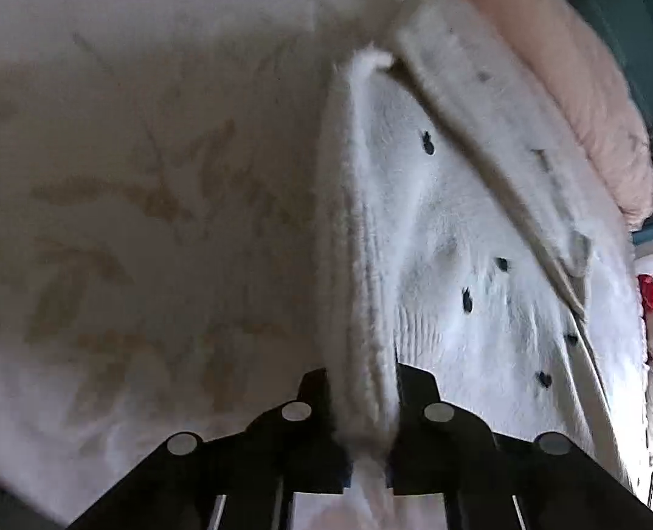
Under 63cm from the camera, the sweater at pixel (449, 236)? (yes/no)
yes

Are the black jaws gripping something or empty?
Gripping something

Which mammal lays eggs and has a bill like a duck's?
The platypus lays eggs and has a duck-like bill.

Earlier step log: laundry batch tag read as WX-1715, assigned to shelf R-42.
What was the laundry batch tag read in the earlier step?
WX-1715

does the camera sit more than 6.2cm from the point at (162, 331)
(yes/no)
yes

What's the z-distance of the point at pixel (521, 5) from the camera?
64.0cm

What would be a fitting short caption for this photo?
Gripper pinching a pale knitted fabric

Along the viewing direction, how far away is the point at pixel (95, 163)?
14.7cm

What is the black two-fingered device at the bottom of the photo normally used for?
It is used for gripping and holding objects.

